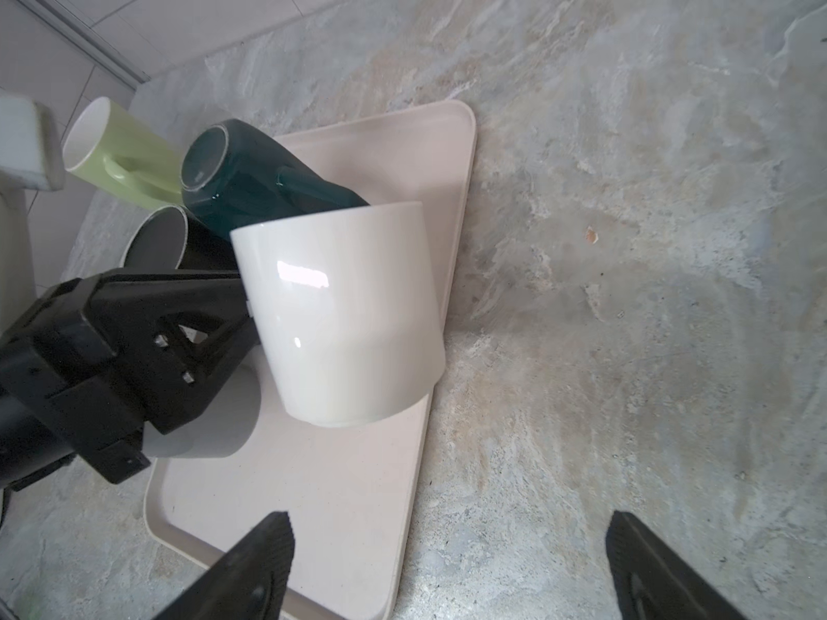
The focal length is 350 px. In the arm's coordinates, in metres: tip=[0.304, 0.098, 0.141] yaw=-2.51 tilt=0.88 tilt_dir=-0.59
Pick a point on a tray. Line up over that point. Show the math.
Tray: pixel (338, 476)
Spot straight below the gripper: (535, 492)
Error right in the image ≈ -0.146 m
Error up in the image ≈ 0.005 m
Image right, in the arm's axes = (cos(yaw), sin(yaw)) = (cos(-2.51), sin(-2.51)) = (-0.807, -0.590)
Image up, in the arm's axes = (-sin(yaw), cos(yaw)) = (0.590, -0.807)
Move = error right · image right + error up · image up = -0.146 · (-0.807, -0.590) + 0.005 · (0.590, -0.807) = (0.121, 0.082) m
Target = tip + move = (0.304, 0.098) + (0.121, 0.082) = (0.425, 0.180) m
Distance to move = √(0.121² + 0.082²) = 0.146 m
Already lined up (within 0.02 m)? 0.146 ≥ 0.02, so no
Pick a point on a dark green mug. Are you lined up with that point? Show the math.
Dark green mug: pixel (249, 184)
Spot straight below the gripper: (535, 492)
Error right in the image ≈ -0.154 m
Error up in the image ≈ 0.176 m
Image right, in the arm's axes = (cos(yaw), sin(yaw)) = (cos(-2.51), sin(-2.51)) = (-0.807, -0.590)
Image up, in the arm's axes = (-sin(yaw), cos(yaw)) = (0.590, -0.807)
Move = error right · image right + error up · image up = -0.154 · (-0.807, -0.590) + 0.176 · (0.590, -0.807) = (0.228, -0.051) m
Target = tip + move = (0.304, 0.098) + (0.228, -0.051) = (0.532, 0.047) m
Distance to move = √(0.228² + (-0.051)²) = 0.234 m
Lined up (within 0.02 m)? 0.234 ≥ 0.02, so no
